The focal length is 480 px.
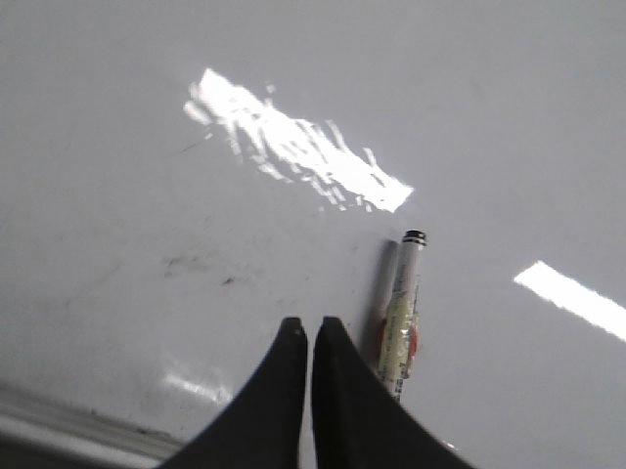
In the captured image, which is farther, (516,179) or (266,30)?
(516,179)

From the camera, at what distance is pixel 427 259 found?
0.333 meters

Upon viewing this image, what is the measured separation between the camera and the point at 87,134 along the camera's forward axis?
232 millimetres

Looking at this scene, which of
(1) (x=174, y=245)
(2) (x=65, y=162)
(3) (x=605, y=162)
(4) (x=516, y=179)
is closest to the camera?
(2) (x=65, y=162)

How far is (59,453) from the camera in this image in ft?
0.652

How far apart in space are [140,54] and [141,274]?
0.368 feet

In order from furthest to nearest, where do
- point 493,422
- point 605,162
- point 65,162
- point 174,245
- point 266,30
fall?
point 605,162
point 493,422
point 266,30
point 174,245
point 65,162

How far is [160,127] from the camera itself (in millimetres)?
250

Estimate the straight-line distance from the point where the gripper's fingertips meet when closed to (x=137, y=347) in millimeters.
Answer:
145

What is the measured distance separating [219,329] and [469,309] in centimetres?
18.7

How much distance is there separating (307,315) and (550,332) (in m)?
0.225

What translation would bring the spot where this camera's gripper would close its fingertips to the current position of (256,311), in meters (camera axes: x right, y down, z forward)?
(-0.031, 0.020, 0.148)

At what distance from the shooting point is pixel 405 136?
0.338 meters

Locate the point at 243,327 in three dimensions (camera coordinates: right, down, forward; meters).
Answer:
(-0.038, 0.061, 0.259)

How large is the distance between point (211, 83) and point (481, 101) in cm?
22.5

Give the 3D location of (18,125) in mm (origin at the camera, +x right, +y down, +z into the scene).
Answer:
(-132, -40, 218)

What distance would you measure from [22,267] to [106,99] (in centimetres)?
8.7

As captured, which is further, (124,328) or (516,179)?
(516,179)

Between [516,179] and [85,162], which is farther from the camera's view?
[516,179]

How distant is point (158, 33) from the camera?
255 millimetres

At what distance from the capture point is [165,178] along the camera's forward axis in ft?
0.814

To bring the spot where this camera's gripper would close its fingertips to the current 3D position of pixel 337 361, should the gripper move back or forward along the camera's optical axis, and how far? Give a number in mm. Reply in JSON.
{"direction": "back", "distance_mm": 26}

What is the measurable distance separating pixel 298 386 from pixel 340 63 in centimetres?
26.6

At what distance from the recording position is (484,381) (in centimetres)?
34.5

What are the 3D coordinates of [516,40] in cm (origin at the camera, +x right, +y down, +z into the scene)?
(17.6, -15.1, 42.1)

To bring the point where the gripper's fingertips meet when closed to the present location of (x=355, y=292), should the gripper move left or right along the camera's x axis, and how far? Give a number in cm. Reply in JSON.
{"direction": "right", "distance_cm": 2.6}

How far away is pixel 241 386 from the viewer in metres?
0.254
